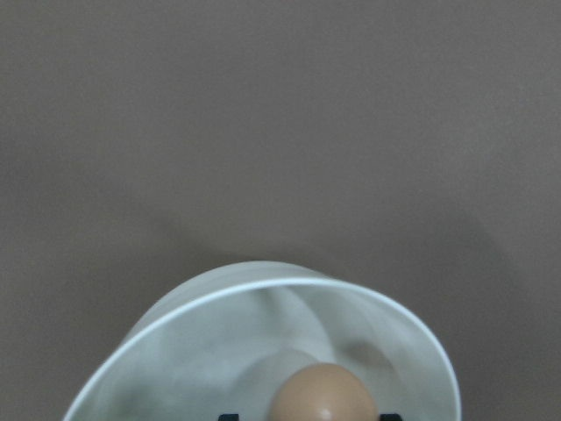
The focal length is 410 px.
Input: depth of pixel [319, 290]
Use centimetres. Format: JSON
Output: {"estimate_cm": 16.0}
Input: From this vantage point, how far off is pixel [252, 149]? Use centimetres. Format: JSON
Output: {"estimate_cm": 15.3}
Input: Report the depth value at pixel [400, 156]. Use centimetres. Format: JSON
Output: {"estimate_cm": 15.9}
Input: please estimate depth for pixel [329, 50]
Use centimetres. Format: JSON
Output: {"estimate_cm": 15.1}
